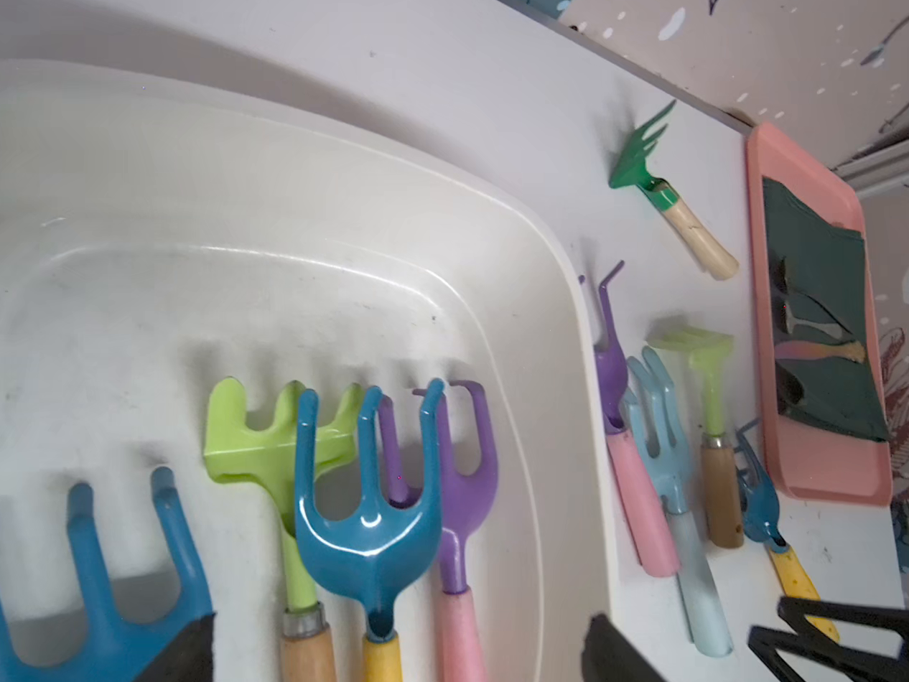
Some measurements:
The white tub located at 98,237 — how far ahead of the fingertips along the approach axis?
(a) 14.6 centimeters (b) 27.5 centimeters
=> a
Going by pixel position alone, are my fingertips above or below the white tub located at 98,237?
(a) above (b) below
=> b
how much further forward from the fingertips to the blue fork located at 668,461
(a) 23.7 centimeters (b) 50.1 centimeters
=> a
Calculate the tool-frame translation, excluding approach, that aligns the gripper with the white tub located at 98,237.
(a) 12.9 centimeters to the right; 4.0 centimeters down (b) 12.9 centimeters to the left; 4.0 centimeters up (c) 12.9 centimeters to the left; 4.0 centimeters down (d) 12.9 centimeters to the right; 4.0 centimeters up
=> b
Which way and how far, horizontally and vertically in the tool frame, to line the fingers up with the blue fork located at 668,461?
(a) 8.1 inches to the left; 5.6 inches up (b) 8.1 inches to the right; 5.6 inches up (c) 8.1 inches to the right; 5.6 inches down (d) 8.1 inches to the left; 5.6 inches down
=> c
